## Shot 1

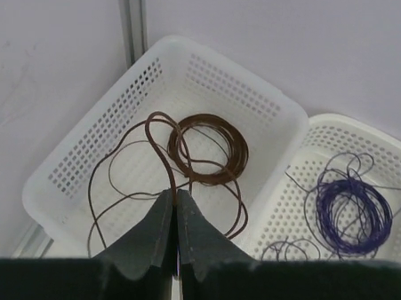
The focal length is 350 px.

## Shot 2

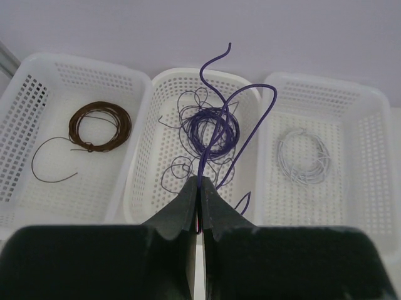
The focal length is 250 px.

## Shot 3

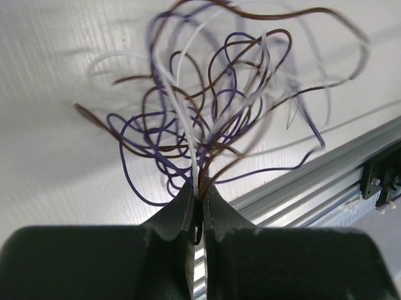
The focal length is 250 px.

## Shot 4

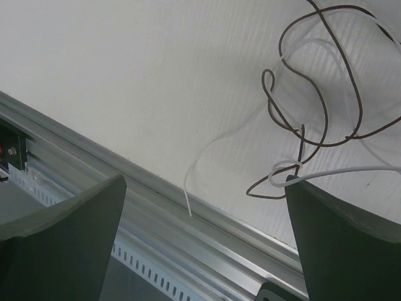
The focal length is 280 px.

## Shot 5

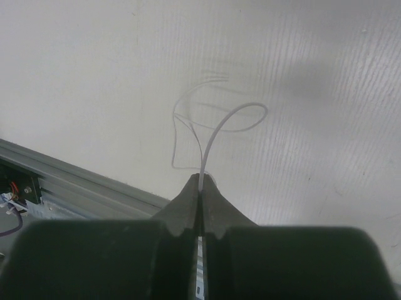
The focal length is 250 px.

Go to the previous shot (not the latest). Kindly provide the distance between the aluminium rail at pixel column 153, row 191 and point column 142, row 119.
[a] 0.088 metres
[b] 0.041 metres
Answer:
[a]
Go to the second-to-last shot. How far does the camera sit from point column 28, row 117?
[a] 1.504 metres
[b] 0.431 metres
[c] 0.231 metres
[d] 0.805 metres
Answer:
[b]
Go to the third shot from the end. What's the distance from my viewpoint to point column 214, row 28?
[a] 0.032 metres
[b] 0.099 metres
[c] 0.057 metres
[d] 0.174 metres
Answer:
[d]
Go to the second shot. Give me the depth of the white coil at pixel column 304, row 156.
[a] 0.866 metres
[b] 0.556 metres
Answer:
[b]
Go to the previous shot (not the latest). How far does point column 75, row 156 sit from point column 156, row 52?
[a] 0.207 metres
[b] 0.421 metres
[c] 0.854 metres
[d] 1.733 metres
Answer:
[a]
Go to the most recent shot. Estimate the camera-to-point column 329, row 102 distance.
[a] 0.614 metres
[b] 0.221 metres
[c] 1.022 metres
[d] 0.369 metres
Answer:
[b]
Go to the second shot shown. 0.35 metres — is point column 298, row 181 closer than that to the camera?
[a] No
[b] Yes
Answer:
[a]
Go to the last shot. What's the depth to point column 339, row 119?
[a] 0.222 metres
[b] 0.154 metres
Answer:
[a]
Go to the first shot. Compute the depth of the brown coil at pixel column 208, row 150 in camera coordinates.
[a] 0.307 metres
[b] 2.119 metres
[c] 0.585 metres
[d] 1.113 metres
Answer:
[c]
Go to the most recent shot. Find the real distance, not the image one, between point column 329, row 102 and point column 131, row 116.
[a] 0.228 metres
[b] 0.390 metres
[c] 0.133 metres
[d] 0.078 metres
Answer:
[a]
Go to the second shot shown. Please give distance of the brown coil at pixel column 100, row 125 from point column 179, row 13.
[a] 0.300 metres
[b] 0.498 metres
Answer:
[a]
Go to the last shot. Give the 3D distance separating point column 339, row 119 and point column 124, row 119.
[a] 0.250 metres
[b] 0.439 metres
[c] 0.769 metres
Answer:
[a]
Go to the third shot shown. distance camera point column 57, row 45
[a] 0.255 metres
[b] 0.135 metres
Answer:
[b]
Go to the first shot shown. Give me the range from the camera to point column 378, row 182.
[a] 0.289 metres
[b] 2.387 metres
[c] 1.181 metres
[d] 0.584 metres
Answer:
[d]
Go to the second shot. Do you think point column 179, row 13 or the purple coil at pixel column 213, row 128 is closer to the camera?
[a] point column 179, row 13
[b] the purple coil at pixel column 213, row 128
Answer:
[a]
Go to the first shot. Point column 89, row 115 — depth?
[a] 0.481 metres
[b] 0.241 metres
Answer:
[a]
